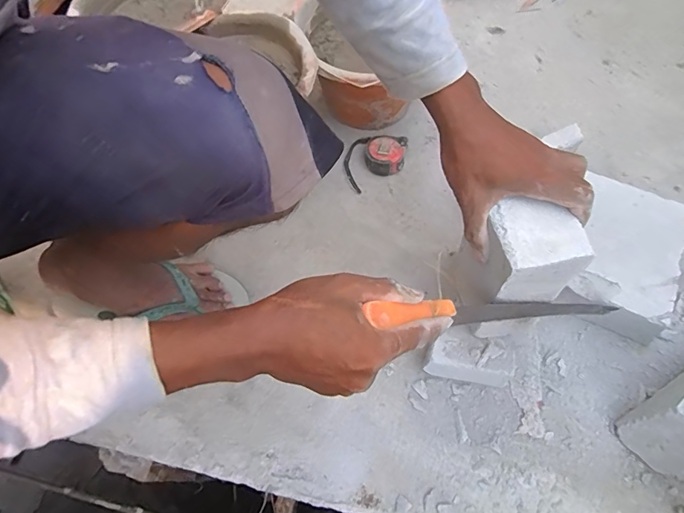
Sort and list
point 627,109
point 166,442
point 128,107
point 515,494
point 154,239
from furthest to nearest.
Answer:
point 627,109 > point 166,442 > point 515,494 > point 154,239 > point 128,107

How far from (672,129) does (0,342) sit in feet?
3.19

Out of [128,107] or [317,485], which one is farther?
[317,485]

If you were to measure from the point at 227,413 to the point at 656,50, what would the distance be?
1.05 m

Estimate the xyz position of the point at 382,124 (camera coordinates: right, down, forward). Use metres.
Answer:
(0.074, -0.237, 0.775)

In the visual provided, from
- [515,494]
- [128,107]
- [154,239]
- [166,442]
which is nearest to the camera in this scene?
[128,107]

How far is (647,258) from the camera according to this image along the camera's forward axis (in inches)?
21.86

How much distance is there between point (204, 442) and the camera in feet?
1.86

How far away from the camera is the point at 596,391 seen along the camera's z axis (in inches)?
21.78

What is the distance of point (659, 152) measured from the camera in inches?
28.41

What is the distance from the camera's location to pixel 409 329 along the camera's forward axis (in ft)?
1.03

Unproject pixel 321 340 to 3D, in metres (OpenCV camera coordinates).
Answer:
(-0.013, 0.056, 0.291)

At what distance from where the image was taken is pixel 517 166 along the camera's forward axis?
1.167ft

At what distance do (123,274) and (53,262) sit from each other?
0.249 ft

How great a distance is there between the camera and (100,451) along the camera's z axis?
0.92 meters

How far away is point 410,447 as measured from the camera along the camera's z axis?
54.5cm

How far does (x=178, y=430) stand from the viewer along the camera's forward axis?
576 mm

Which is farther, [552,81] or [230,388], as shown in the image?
[552,81]

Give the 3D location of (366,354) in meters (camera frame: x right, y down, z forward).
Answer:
(0.017, 0.066, 0.292)

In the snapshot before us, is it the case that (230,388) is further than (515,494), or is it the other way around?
(230,388)

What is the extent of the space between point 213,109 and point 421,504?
1.595 feet

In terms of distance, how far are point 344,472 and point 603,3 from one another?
1.08 m

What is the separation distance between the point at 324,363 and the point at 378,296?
0.06 m
